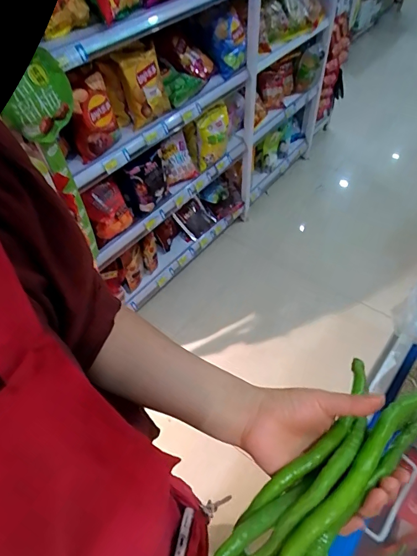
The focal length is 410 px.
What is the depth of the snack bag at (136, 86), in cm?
119.0
